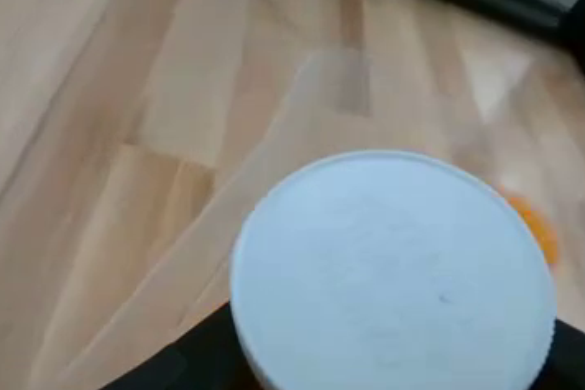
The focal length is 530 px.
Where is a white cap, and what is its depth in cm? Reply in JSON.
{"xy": [395, 295], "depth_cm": 7.1}
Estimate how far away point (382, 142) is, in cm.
32.4
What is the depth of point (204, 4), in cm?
35.4
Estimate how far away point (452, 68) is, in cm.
42.9
